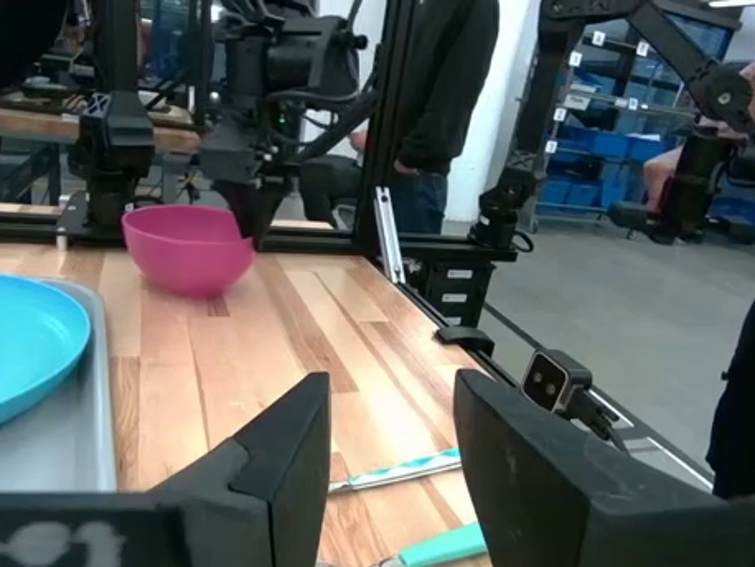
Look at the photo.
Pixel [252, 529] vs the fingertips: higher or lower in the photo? Lower
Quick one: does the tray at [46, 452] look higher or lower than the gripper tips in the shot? Lower
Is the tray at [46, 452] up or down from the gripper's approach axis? Down
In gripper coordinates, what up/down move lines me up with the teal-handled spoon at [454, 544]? Down 18.5 cm
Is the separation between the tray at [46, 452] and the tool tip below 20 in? Yep
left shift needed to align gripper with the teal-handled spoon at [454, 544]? Nope
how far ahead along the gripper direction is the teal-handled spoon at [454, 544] Approx. 14.8 cm
